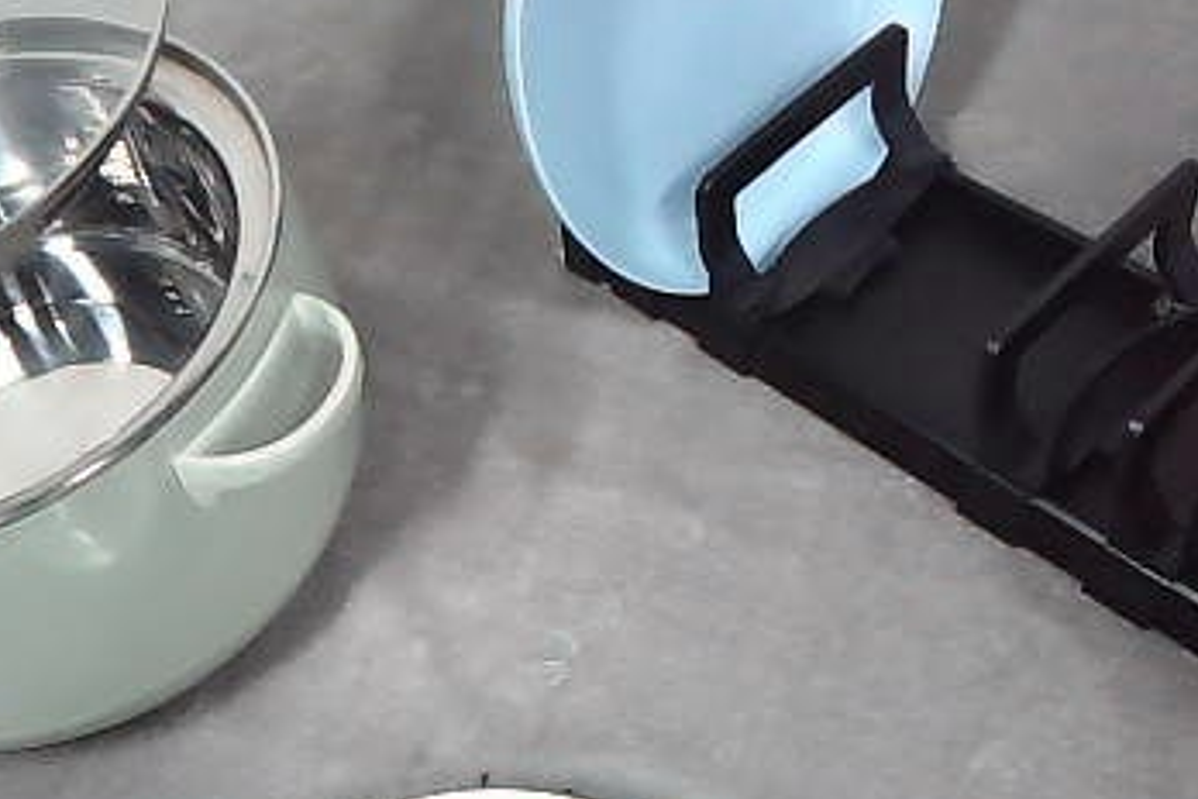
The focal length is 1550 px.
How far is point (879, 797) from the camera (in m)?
0.484
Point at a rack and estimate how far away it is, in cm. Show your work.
Position in the image: (938, 353)
Opposite edges: (1003, 535), (1192, 235)
Apparent span = sqrt((1192 - 1003)^2 + (535 - 235)^2) = 355 px
Actual span: about 11.7 cm
Depth = focal length * actual span / apparent span = 1550 * 11.7 / 355 = 51.1 cm
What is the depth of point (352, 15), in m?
0.750
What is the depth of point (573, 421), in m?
0.589
